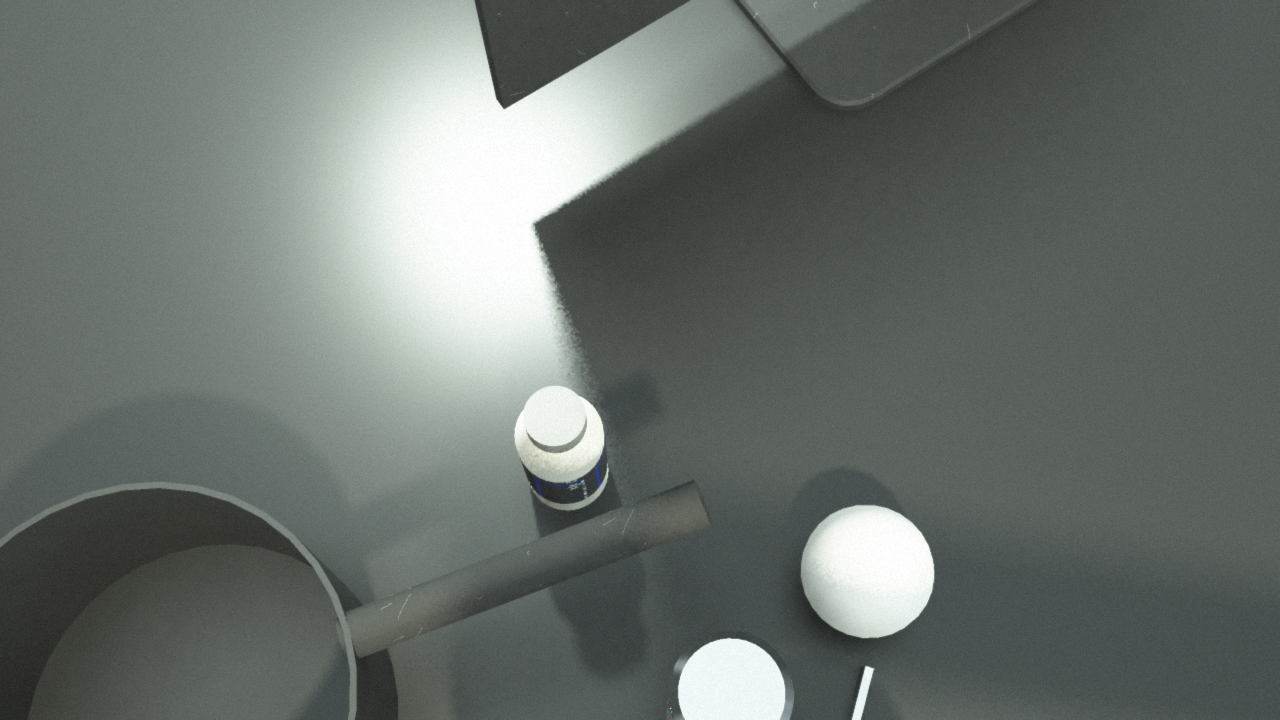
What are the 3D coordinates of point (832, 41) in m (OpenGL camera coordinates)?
(0.117, 0.193, -0.811)

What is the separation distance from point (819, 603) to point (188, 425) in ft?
1.182

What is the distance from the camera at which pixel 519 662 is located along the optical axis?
0.699 m

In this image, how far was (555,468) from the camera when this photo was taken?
2.148 feet

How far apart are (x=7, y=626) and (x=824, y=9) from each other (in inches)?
22.41

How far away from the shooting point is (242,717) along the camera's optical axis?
2.255ft

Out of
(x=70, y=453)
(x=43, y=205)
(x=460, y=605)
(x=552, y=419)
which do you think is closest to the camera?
(x=460, y=605)

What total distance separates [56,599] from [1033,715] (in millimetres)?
502

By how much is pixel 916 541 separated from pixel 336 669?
12.00 inches

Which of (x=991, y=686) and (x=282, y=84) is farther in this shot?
(x=282, y=84)

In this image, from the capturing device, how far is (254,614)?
0.705 metres

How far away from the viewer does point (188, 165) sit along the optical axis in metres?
0.800

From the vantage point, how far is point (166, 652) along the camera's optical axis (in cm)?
69.9

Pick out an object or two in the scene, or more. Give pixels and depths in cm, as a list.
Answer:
- ball [867, 571]: 64.6 cm

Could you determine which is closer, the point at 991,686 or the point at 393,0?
the point at 991,686

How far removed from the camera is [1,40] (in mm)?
831

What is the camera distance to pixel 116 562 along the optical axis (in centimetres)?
69.3

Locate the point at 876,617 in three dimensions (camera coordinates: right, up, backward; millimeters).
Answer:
(115, -126, -651)
